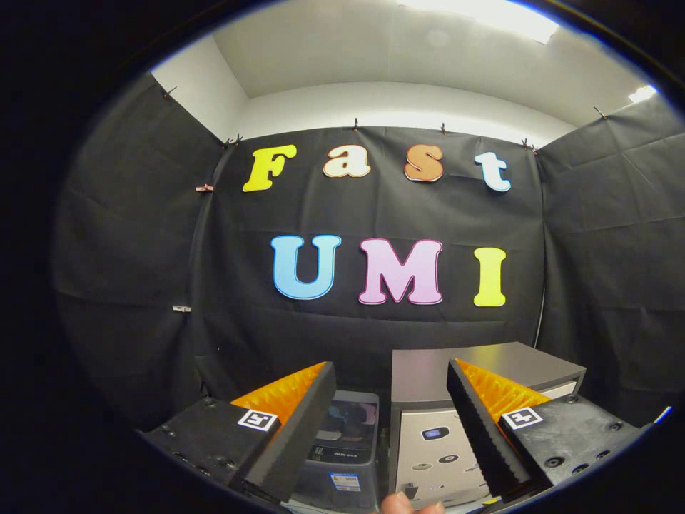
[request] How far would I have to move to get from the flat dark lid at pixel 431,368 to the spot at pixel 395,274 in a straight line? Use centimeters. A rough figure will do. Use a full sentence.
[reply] The segment joining the flat dark lid at pixel 431,368 and the spot at pixel 395,274 has a length of 58 cm.
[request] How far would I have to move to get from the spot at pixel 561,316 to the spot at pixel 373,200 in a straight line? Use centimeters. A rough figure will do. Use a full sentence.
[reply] The segment joining the spot at pixel 561,316 and the spot at pixel 373,200 has a length of 114 cm.
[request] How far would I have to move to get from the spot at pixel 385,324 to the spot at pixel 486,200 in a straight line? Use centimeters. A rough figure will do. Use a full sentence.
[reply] The segment joining the spot at pixel 385,324 and the spot at pixel 486,200 has a length of 87 cm.
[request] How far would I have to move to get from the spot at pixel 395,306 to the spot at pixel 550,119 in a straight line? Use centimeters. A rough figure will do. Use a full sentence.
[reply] The segment joining the spot at pixel 395,306 and the spot at pixel 550,119 has a length of 216 cm.
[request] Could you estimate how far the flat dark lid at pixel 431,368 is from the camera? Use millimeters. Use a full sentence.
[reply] From the viewpoint of this photo, the flat dark lid at pixel 431,368 is 438 mm away.
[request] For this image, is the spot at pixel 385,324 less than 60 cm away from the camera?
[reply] No
